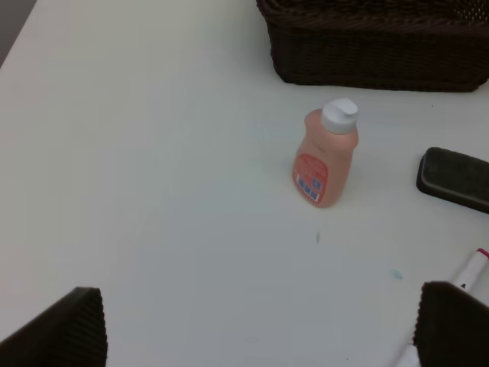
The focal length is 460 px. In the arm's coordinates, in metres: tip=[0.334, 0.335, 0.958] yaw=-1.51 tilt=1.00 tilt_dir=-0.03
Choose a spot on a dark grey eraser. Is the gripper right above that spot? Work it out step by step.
Dark grey eraser: pixel (452, 177)
Spot straight below the gripper: below the picture
Error right in the picture ~ 0.219 m
Error up in the picture ~ 0.205 m
Picture right, in the arm's axes = (cos(yaw), sin(yaw)) = (cos(-1.51), sin(-1.51)) = (0.061, -0.998)
Picture up, in the arm's axes = (-sin(yaw), cos(yaw)) = (0.998, 0.061)
Move = error right * picture right + error up * picture up = 0.219 * (0.061, -0.998) + 0.205 * (0.998, 0.061) = (0.218, -0.206) m
New position = tip + move = (0.334, 0.335) + (0.218, -0.206) = (0.552, 0.129) m
Distance to move = sqrt(0.218**2 + (-0.206)**2) = 0.300 m
Lined up (within 0.02 m)? 0.300 >= 0.02, so no
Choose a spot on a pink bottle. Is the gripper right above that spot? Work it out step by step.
Pink bottle: pixel (327, 157)
Spot straight below the gripper: below the picture
Error right in the picture ~ 0.082 m
Error up in the picture ~ 0.177 m
Picture right, in the arm's axes = (cos(yaw), sin(yaw)) = (cos(-1.51), sin(-1.51)) = (0.061, -0.998)
Picture up, in the arm's axes = (-sin(yaw), cos(yaw)) = (0.998, 0.061)
Move = error right * picture right + error up * picture up = 0.082 * (0.061, -0.998) + 0.177 * (0.998, 0.061) = (0.182, -0.071) m
New position = tip + move = (0.334, 0.335) + (0.182, -0.071) = (0.516, 0.264) m
Distance to move = sqrt(0.182**2 + (-0.071)**2) = 0.195 m
Lined up (within 0.02 m)? 0.195 >= 0.02, so no
